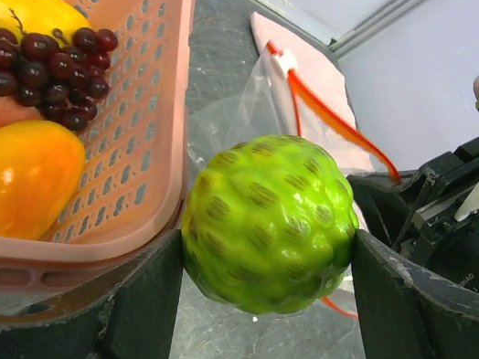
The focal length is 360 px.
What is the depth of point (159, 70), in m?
0.240
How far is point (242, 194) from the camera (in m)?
0.120
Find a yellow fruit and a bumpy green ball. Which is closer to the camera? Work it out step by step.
Yellow fruit: at (27, 161), depth ≈ 22.8 cm
Bumpy green ball: at (270, 225), depth ≈ 11.6 cm
Depths: 11.6 < 22.8
Closer: bumpy green ball
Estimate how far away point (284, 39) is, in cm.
65.5
